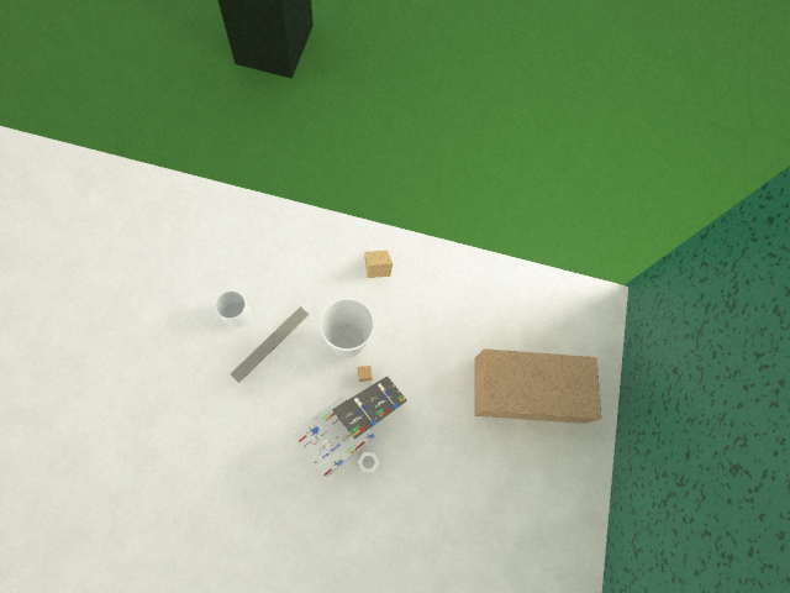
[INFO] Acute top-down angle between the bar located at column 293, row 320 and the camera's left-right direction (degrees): 48°
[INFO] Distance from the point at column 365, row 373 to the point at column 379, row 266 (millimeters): 195 mm
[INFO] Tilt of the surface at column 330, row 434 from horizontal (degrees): 0°
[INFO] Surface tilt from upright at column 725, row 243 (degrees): 0°
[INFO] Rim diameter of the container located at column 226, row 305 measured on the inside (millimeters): 48 mm
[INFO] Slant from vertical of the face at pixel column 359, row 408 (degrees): 45°
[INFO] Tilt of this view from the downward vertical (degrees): 20°
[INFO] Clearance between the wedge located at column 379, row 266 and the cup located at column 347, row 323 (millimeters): 90 mm
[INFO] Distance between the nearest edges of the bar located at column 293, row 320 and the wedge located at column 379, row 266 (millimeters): 131 mm
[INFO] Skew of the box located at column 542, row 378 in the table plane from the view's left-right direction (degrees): 3°
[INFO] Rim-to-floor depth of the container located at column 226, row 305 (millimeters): 53 mm
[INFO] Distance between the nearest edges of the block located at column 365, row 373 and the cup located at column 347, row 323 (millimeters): 21 mm
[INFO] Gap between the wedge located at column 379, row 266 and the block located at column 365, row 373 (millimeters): 173 mm
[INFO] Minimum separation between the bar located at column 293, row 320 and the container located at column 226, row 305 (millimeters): 50 mm
